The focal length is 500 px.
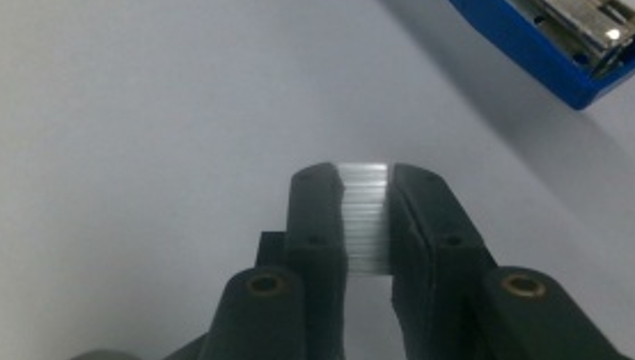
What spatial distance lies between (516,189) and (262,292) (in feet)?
0.327

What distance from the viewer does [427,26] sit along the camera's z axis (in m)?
0.163

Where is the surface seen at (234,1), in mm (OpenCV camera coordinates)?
(-28, -62, 171)

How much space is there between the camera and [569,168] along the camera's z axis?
14.4 cm

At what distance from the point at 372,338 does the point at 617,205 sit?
7.9cm

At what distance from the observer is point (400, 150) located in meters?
0.149

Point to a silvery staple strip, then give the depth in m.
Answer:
(365, 212), 0.095 m

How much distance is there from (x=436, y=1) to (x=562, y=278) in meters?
0.096

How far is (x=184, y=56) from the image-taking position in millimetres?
164

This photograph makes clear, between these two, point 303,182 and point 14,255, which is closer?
point 303,182

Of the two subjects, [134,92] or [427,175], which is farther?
[134,92]

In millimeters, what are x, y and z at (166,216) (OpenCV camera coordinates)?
(-44, 11, 146)

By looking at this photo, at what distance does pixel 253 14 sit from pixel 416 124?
0.220ft

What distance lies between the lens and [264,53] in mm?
163

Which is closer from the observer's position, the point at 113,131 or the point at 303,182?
the point at 303,182

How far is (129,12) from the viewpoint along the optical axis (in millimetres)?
171

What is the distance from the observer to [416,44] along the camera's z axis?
0.528 ft

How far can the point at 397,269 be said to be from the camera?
0.089 metres
